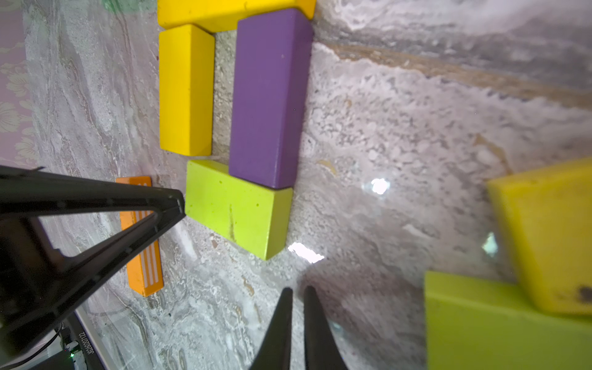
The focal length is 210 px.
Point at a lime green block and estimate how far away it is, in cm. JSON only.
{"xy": [243, 210], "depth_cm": 9.3}
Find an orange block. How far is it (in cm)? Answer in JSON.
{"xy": [145, 269], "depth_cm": 16.2}
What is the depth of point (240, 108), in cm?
8.8
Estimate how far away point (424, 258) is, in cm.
7.2
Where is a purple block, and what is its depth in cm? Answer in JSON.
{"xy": [274, 39], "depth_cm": 7.6}
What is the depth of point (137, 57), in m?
0.158
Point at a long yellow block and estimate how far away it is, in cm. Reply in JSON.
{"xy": [186, 51], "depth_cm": 10.3}
